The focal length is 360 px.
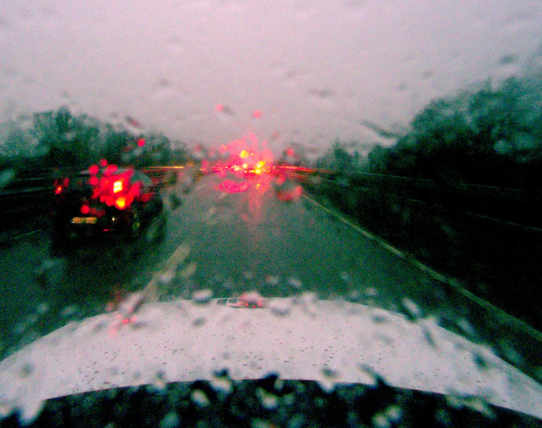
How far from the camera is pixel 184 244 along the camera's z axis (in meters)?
6.62

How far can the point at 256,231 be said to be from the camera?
318 inches

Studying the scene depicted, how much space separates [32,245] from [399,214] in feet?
27.1

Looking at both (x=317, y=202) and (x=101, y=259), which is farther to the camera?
(x=317, y=202)

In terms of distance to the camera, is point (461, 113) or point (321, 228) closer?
point (321, 228)

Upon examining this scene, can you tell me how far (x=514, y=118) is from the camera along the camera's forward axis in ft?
35.9

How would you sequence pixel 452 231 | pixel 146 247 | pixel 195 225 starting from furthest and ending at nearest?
pixel 195 225 → pixel 452 231 → pixel 146 247

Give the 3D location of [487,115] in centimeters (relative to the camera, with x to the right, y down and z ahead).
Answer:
(632, -290, 1076)

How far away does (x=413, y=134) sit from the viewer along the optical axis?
587 inches

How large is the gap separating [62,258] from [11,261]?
80 cm

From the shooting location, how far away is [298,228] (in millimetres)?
8442

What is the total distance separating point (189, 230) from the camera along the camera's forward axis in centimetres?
831

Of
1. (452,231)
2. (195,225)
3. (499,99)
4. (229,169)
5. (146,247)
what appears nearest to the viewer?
(146,247)

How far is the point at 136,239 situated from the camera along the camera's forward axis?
7104mm

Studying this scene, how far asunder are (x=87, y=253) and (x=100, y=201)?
0.83 meters

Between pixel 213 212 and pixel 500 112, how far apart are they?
29.8 feet

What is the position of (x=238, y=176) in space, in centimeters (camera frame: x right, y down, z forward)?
(-331, -371, 3519)

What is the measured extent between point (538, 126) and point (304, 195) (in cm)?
926

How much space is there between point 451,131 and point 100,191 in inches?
459

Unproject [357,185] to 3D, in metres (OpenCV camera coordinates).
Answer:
(2.98, -1.02, 12.74)

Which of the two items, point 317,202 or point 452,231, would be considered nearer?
point 452,231

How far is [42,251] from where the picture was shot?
5409mm

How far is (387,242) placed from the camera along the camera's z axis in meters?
7.12
